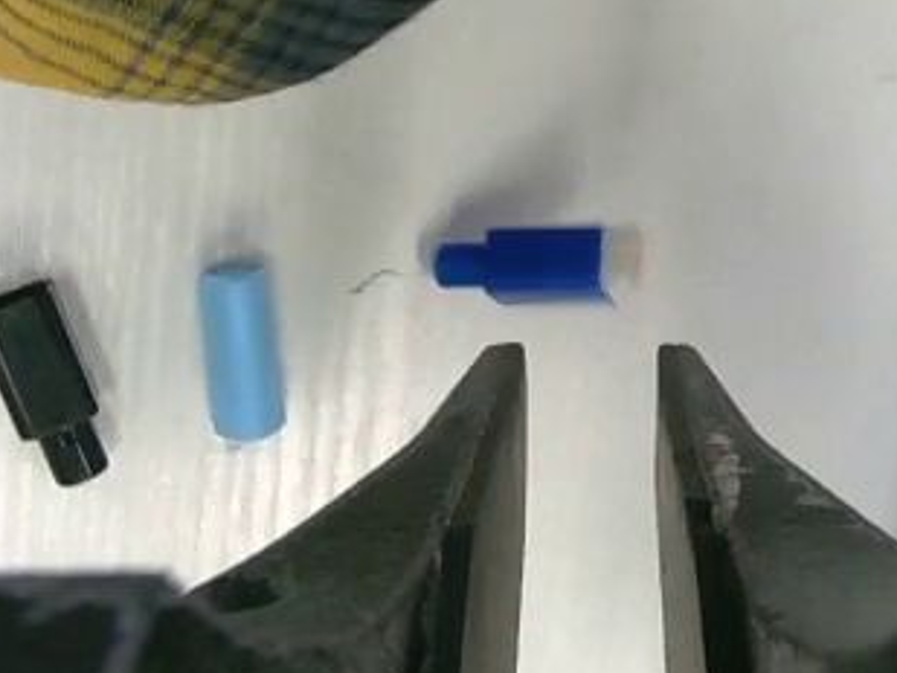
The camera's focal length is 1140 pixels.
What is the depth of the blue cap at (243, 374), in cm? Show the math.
Real size: about 3.2 cm
Opposite edges: (231, 262), (251, 440)
Apparent size = sqrt((251 - 231)^2 + (440 - 262)^2) = 179 px
Distance = focal length * real size / apparent size = 1140 * 3.2 / 179 = 20.4 cm
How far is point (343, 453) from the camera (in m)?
0.217
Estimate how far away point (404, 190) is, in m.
0.215
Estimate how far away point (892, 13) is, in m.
0.256
